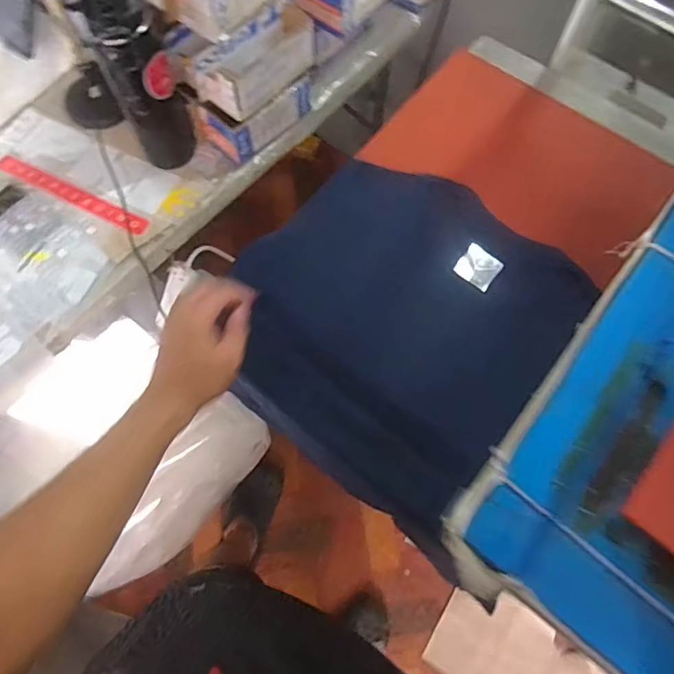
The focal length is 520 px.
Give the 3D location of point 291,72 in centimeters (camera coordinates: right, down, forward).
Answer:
(-6.6, -38.3, 73.1)

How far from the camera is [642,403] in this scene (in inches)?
16.07

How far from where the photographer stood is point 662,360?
1.383 ft

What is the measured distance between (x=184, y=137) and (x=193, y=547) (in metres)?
0.958

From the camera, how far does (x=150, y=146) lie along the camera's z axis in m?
0.750

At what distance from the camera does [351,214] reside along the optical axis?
625 millimetres

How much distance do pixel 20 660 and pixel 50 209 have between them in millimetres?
614

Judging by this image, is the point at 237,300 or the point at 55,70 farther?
the point at 55,70

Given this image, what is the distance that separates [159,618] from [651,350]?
20.22 inches

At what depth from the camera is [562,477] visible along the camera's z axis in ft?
1.279

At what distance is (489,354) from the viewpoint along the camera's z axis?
0.634 metres

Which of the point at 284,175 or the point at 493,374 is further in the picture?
the point at 284,175

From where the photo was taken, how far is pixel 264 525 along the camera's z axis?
132.0 centimetres

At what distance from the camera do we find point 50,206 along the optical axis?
768 millimetres

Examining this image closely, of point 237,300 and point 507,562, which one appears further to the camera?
point 237,300

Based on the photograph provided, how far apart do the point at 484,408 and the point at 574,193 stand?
0.277m

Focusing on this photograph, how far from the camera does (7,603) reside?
1.169ft

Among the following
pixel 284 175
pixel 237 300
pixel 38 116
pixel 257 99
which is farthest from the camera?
pixel 284 175

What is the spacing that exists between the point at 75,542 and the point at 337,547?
1039mm

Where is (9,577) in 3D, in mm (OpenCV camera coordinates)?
(-220, 161, 362)

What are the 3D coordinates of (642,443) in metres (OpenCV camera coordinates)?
(0.231, 0.079, 0.396)

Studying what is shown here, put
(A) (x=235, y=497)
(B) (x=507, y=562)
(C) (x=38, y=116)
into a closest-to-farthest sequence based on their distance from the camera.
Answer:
(B) (x=507, y=562) → (C) (x=38, y=116) → (A) (x=235, y=497)

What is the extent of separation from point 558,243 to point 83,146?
0.698 m
